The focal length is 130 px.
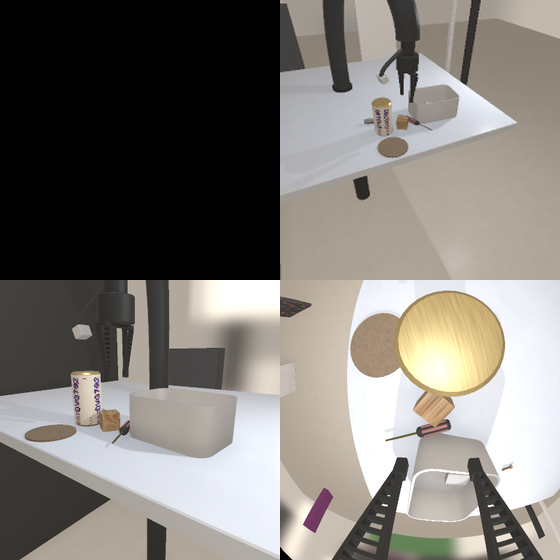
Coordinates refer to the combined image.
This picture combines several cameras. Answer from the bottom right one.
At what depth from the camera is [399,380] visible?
191mm

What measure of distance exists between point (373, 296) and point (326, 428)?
1.619m

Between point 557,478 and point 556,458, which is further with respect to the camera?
point 557,478

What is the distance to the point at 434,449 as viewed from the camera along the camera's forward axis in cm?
18.1

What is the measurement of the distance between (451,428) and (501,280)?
0.282 m

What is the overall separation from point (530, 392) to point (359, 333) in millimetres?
308

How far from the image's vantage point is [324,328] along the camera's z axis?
2.694ft

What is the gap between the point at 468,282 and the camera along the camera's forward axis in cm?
10.6

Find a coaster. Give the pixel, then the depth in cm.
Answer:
(375, 346), 16.8 cm

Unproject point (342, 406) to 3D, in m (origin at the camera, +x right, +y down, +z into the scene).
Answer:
(-0.775, -0.118, 1.148)

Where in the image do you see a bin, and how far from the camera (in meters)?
[432,485], 0.287 meters

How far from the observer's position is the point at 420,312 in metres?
0.052

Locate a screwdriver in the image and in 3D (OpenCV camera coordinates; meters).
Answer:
[428,430], at (0.014, 0.016, 0.202)

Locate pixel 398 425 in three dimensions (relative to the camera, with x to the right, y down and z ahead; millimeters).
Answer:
(-38, 10, 226)

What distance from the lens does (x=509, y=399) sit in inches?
7.14

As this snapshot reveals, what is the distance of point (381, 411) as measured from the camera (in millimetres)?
218

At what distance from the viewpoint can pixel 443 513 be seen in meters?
0.245

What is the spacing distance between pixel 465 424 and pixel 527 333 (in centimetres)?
19.5

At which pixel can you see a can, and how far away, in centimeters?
[449, 344], 5.8 centimeters

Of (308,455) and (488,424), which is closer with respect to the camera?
(488,424)

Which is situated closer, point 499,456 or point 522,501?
point 499,456

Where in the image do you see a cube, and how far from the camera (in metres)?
(433,407), 0.163 metres

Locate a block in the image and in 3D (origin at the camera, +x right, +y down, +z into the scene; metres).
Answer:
[456, 479], at (0.071, 0.123, 0.243)
